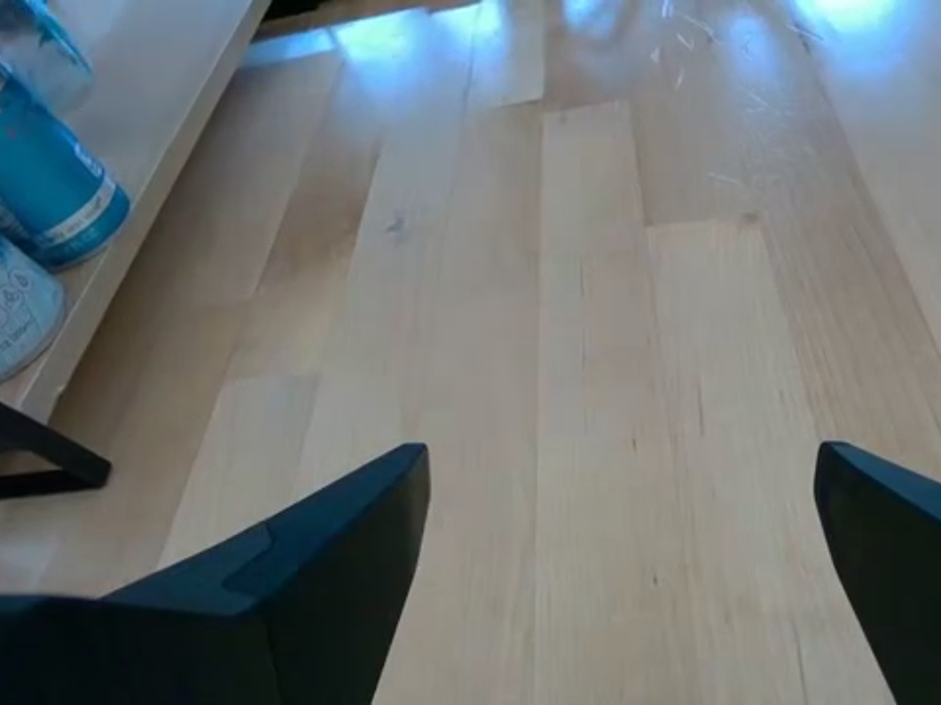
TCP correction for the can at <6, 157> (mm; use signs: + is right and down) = (-211, -46)
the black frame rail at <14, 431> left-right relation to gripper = left
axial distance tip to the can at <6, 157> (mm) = 144
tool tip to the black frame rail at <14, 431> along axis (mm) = 100
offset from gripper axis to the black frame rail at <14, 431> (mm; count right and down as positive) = (-199, 43)
